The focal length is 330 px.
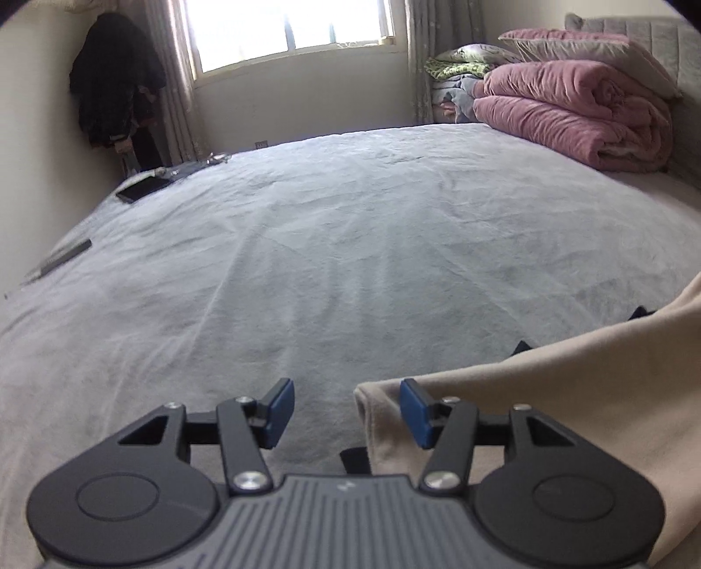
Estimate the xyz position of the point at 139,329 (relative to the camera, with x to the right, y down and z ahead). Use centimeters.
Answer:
(-22.3, 2.3, 30.6)

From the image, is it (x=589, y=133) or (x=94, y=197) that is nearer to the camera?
(x=589, y=133)

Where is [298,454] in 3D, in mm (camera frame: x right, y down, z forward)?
(-28, 88, 182)

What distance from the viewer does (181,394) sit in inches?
8.94

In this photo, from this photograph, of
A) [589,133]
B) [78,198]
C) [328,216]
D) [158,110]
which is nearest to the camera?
[328,216]

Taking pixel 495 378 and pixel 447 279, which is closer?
pixel 495 378

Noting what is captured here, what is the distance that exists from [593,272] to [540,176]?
1.267ft

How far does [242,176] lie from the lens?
761 millimetres

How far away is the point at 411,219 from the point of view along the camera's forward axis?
16.74 inches

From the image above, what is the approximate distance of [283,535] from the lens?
0.151ft

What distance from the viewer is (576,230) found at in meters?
0.363

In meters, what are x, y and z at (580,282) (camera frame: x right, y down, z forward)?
(0.245, -0.027, 0.277)

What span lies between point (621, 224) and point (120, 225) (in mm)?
1053

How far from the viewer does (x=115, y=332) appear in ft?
1.011

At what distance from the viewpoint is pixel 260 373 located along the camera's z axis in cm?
23.8

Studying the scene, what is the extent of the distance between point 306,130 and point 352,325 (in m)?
2.110

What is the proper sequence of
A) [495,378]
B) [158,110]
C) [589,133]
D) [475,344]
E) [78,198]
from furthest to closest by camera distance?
[158,110]
[78,198]
[589,133]
[475,344]
[495,378]

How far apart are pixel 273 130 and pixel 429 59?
114.9cm

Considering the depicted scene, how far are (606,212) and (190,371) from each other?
63.2 cm

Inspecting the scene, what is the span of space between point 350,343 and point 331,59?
7.336ft

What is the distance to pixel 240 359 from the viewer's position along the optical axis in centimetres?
25.3

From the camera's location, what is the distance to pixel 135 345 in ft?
0.937

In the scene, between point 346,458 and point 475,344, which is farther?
point 475,344
